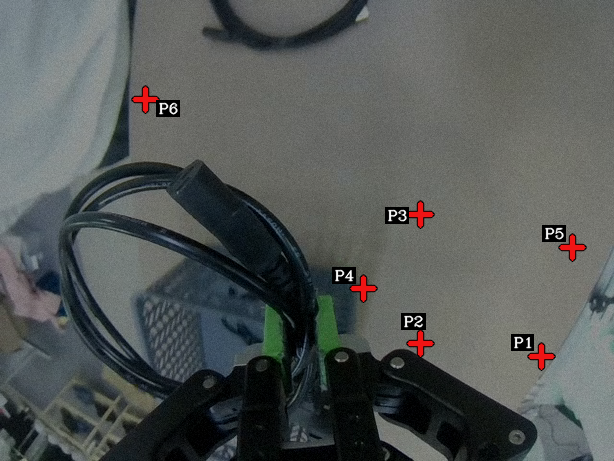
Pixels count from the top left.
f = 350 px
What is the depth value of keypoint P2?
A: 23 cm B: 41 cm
B
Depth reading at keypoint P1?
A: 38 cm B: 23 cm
A
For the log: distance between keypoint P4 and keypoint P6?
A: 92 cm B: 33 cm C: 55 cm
B
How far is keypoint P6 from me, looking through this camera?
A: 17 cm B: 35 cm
B
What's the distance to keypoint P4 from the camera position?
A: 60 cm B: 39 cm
B
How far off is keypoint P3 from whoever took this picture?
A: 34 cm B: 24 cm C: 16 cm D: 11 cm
A
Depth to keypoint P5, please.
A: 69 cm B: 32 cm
B
